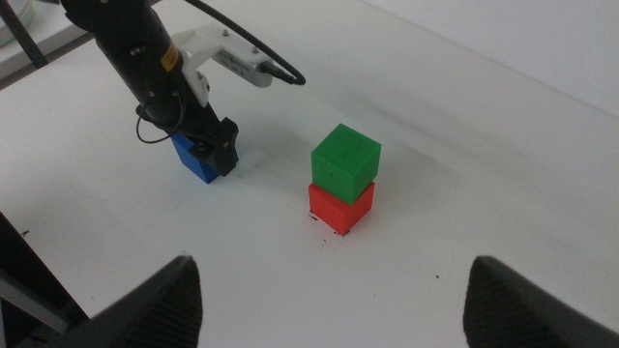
Please say whether the green cube at 346,154 lies to the right of the robot's hand. Reply YES or NO.

YES.

Measure the gap from the fingertips to the red cube at 340,214. (in meters) Tell me briefly.

About 0.330m.

Quick one: depth of the green cube at 346,154 (meters)? Answer in a sentence.

It's about 0.410m away.

